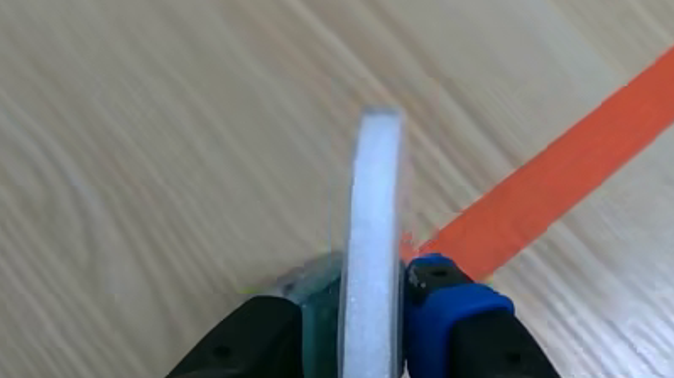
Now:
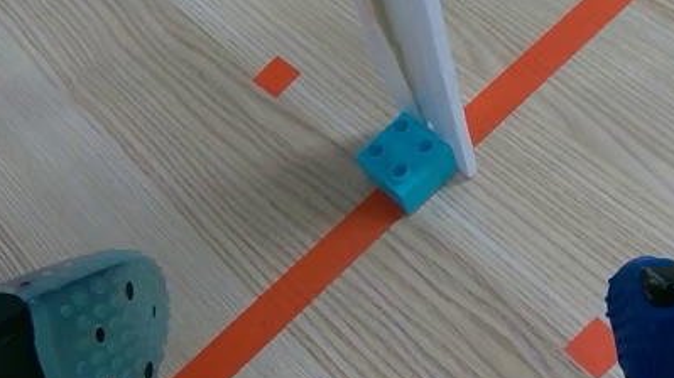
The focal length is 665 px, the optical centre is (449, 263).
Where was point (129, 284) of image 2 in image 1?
on the gripper
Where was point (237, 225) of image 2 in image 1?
out of view
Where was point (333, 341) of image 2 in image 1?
out of view
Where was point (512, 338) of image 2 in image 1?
out of view
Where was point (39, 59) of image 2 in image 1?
out of view
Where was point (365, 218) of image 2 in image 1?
out of view
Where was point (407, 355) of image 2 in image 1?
out of view
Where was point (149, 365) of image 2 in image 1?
on the gripper
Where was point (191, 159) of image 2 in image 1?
out of view
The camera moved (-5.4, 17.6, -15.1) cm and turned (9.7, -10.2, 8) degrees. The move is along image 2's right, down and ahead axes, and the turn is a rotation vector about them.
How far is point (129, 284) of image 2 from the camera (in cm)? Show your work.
Same point in image 1: it moves with the camera, so can't triangulate
Depth ≈ 10.9 cm
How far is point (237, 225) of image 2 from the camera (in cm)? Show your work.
Same point in image 1: out of view, so can't triangulate
Depth ≈ 32.3 cm
